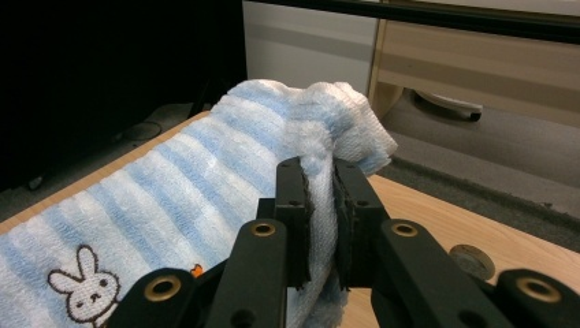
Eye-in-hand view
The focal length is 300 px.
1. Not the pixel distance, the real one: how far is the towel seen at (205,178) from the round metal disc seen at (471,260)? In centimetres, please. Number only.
35.5
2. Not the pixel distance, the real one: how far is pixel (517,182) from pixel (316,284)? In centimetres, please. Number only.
155.8
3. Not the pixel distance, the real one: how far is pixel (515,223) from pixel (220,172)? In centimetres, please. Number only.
138.0
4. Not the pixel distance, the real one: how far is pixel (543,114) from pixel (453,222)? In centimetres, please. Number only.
102.6
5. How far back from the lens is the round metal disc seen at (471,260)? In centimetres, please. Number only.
35.2
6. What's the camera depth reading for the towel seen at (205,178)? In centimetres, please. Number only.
13.0
